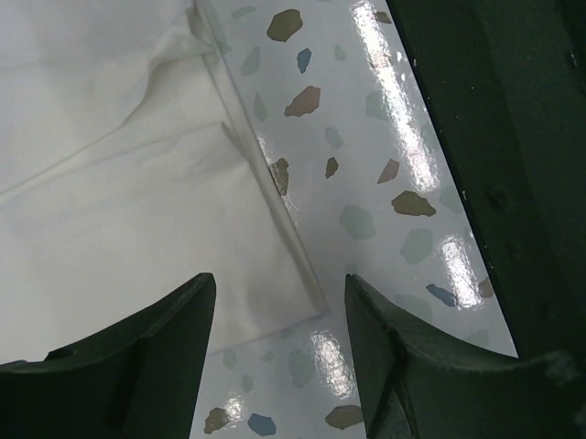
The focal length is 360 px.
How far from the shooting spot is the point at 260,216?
0.186m

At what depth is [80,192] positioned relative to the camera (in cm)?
20.5

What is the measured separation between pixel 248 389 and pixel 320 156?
0.425 ft

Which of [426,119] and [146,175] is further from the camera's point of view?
[146,175]

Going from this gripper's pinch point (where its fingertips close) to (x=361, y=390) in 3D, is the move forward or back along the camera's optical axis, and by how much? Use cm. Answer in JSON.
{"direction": "back", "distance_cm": 3.2}

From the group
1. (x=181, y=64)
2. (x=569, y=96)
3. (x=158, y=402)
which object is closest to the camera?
(x=158, y=402)

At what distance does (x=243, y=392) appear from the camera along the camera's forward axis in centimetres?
19.3

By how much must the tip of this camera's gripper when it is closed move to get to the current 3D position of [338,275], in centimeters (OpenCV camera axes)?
(2.8, 0.3, 3.3)

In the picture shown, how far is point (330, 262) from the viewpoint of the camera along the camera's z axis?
18.1 cm

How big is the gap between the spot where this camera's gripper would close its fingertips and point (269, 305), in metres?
0.045

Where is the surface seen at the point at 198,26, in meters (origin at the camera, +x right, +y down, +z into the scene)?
(-0.054, -0.104, 0.188)

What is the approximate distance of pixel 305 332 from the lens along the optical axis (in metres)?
0.185

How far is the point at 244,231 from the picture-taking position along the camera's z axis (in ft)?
0.618

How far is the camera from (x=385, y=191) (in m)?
0.175

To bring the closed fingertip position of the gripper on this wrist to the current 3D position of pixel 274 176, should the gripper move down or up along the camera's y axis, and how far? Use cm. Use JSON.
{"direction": "up", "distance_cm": 4.8}

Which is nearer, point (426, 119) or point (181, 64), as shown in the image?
point (426, 119)

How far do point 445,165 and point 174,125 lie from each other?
0.142 m

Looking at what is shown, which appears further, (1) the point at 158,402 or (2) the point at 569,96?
(2) the point at 569,96

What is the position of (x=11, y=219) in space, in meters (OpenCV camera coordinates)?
(-0.174, -0.002, 0.214)

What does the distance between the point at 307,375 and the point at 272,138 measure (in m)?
0.125

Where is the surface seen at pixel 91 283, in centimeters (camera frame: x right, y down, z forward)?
(-12.1, 3.5, 20.6)

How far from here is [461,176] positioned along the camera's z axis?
6.59 inches

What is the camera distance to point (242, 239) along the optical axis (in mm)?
189

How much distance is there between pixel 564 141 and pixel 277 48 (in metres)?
0.141

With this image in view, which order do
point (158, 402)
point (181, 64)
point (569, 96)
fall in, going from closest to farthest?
point (158, 402) < point (569, 96) < point (181, 64)

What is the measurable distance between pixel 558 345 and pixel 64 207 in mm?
269

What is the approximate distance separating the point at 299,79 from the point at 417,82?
5.7 cm
